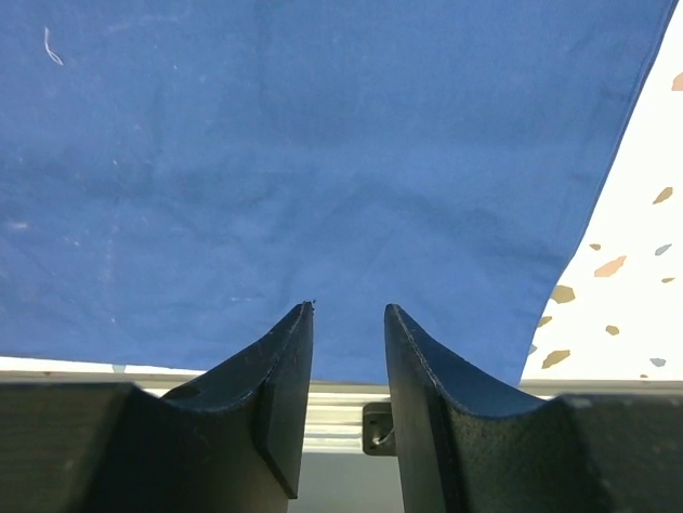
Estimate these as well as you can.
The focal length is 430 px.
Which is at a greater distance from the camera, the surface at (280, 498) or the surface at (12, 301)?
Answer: surface at (12, 301)
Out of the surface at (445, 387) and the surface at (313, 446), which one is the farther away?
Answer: surface at (313, 446)
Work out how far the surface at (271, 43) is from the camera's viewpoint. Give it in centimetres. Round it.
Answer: 20
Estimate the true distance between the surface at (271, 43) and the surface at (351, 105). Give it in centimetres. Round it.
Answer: 5
